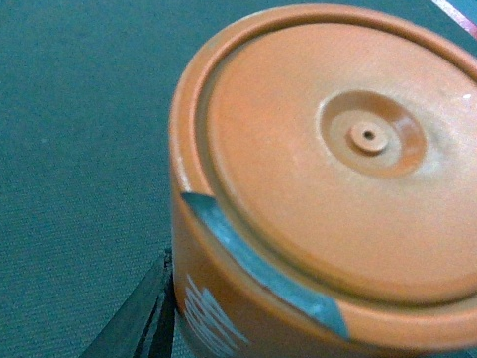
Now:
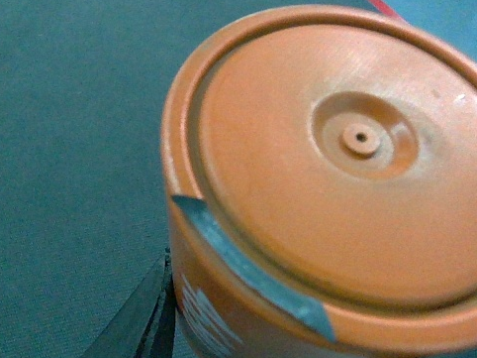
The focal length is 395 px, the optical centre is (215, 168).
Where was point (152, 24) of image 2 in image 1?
[156, 26]
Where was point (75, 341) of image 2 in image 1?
out of view
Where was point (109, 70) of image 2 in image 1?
[93, 102]
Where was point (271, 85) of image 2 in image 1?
moved
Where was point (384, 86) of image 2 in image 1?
moved
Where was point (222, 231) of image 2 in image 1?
moved
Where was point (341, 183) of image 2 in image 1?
moved
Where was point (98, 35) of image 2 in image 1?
[78, 40]
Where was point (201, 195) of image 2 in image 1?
moved
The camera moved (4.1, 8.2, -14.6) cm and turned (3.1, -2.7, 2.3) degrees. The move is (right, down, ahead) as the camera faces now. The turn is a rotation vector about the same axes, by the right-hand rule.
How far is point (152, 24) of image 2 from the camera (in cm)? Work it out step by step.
In image 1: (156, 26)
Lens distortion: small
Corrected for the turn = (156, 26) rotated by (-3.1, 2.7, -2.3) degrees = (171, 53)
Parallax in y = 53 − 24 = 29 px
Pixels from centre = 53 − 168 = -115 px
Depth = (focal length × move down − pixels from centre × move ahead) ÷ parallax = (395 × 8.2 − (-115) × (-14.6)) ÷ 29 = (3239 − 1679) ÷ 29 = 1560 ÷ 29 = 53.8 cm
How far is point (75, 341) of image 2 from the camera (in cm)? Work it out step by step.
In image 1: out of view, so can't triangulate
Depth ≈ 24.7 cm
